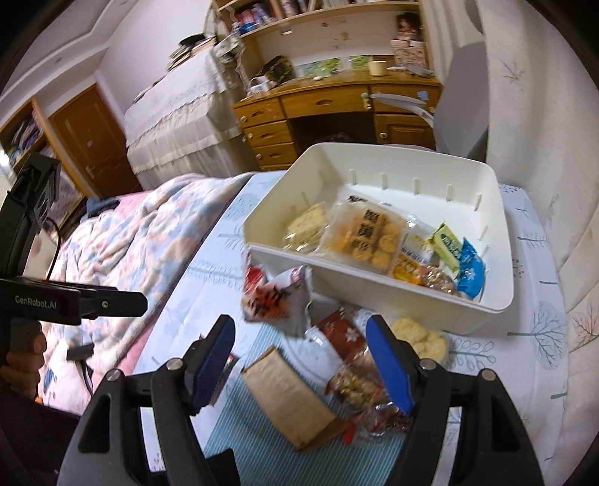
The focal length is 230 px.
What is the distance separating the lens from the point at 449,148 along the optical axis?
0.586 metres

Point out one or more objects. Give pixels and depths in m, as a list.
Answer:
- yellow biscuit pack [369, 236]: 0.240 m
- red-and-white bag [275, 299]: 0.233 m
- brown packet [288, 396]: 0.208 m
- white bin [378, 299]: 0.218 m

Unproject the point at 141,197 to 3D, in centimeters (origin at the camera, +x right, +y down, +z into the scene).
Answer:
(-97.4, -36.6, 112.5)

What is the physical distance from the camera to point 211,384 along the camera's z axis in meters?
0.075

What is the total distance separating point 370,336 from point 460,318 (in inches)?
5.15

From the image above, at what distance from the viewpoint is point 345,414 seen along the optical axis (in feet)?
0.628

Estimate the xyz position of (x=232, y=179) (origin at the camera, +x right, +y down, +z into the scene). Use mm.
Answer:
(-238, -272, 743)

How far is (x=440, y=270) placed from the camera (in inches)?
8.79

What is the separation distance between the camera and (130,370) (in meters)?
0.441

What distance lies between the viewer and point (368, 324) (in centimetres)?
11.1

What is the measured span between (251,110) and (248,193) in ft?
3.193

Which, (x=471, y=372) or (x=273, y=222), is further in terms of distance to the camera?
(x=273, y=222)

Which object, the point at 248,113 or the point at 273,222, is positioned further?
the point at 248,113

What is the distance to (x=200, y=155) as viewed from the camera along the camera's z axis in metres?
1.404

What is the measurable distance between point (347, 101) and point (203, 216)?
863 millimetres

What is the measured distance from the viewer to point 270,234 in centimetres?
32.6

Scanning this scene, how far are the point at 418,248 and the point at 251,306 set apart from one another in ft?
0.701

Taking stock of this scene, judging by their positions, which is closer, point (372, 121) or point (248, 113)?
point (248, 113)
